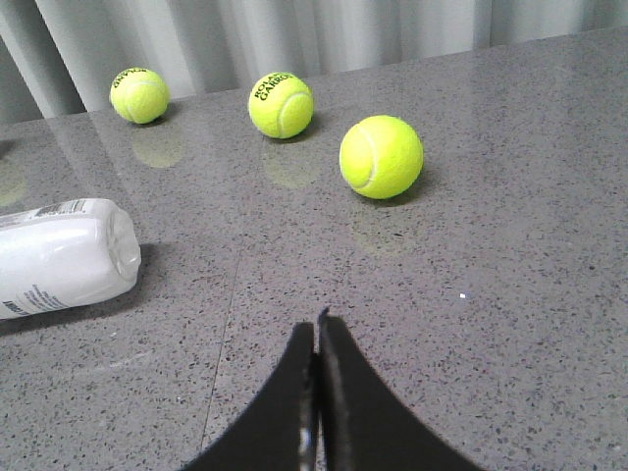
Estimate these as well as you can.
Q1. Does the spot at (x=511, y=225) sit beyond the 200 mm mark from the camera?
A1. Yes

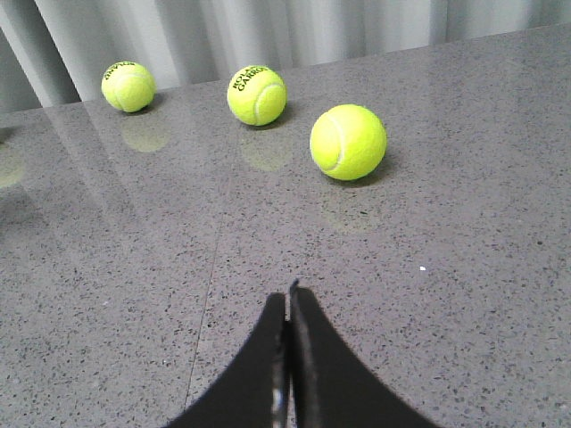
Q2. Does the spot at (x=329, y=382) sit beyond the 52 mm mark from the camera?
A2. Yes

